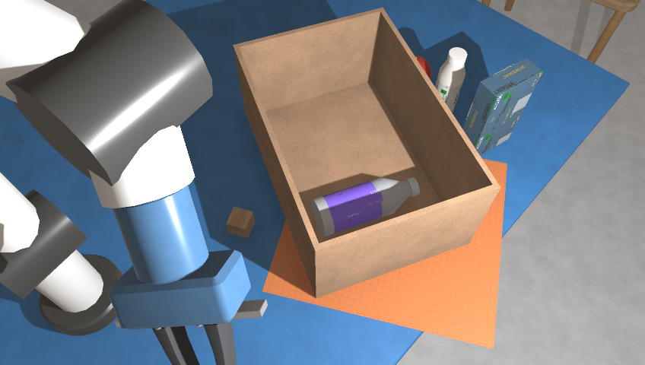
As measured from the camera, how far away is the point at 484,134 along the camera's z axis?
2.773 ft

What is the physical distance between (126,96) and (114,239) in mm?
572

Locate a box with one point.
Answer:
[500, 104]

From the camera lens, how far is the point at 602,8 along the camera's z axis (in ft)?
6.94

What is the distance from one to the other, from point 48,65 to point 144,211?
4.23 inches

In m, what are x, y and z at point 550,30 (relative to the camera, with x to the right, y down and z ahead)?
(0.906, -0.607, 2.047)

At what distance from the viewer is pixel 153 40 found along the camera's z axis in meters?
0.32

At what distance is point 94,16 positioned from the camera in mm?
2079

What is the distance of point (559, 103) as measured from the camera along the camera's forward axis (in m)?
0.98

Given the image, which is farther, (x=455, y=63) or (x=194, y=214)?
(x=455, y=63)

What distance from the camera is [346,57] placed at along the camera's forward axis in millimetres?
921

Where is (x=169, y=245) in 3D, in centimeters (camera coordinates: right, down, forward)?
(-10.6, 4.4, 35.8)

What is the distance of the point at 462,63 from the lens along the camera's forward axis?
2.796 feet

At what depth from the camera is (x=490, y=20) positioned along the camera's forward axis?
3.608 ft

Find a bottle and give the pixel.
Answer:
[361,203]

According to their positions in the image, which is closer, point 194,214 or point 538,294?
point 194,214

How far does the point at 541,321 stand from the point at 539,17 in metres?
1.27

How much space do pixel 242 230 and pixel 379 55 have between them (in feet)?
1.30
